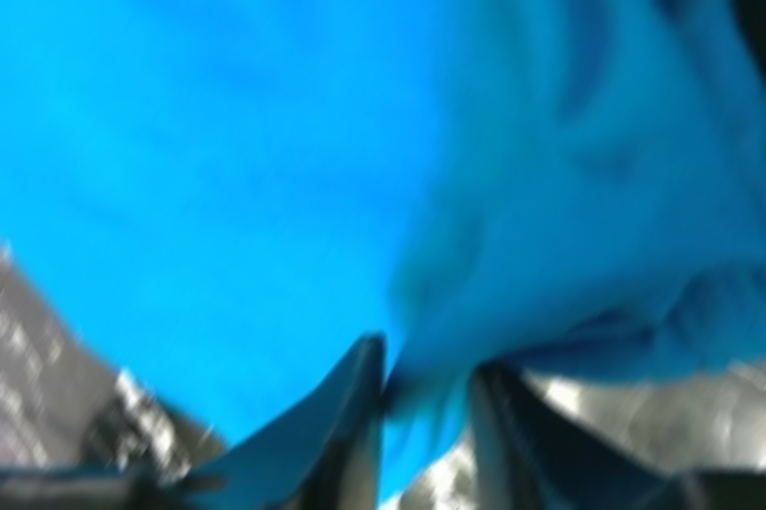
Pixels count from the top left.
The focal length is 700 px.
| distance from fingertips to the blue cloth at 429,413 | 0.6 in |
